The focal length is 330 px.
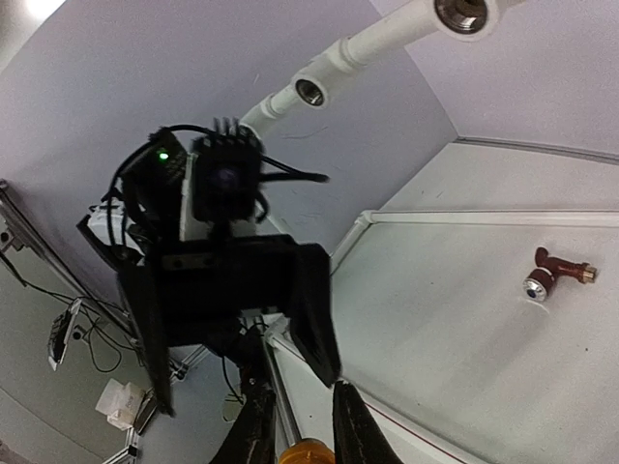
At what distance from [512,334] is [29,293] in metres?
1.66

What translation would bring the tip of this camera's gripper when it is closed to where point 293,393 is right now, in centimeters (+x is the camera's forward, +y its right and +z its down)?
(47.3, -1.9, 24.6)

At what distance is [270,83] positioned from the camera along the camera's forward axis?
29.03 inches

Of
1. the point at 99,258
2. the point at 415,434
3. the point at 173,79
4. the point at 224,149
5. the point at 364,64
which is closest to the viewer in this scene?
the point at 224,149

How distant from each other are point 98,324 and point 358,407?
0.99 m

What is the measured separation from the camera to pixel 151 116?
0.68m

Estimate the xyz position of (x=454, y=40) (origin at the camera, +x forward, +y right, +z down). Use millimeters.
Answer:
(616, 343, -437)

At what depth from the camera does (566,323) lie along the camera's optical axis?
1.041ft

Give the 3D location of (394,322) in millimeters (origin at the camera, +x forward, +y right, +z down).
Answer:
(545, 157, 154)

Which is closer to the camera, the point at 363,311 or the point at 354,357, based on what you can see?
the point at 354,357

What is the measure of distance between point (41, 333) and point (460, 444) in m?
1.63

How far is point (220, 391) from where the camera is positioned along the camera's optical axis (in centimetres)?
71.7

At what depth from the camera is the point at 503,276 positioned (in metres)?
0.45

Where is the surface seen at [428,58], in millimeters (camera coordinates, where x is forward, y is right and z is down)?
(750, 331, -457)

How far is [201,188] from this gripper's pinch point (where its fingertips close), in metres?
0.12

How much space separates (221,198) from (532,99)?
0.69m

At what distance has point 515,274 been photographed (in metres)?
0.43

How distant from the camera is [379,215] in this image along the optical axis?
31.93 inches

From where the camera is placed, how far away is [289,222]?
0.84 m

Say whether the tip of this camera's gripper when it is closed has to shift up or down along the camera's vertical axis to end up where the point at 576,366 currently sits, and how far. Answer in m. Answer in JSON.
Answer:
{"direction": "down", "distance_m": 0.102}

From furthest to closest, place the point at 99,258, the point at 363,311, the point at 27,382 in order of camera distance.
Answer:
the point at 27,382
the point at 99,258
the point at 363,311

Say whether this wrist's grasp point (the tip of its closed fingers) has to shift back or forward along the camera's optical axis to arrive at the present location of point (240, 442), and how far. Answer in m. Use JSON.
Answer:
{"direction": "back", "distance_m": 0.030}

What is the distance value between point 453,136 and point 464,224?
43.6cm

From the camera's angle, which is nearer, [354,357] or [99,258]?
[354,357]

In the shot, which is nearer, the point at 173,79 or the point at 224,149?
the point at 224,149

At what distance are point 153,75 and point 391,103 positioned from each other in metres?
0.61

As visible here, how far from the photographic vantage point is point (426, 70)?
0.80m
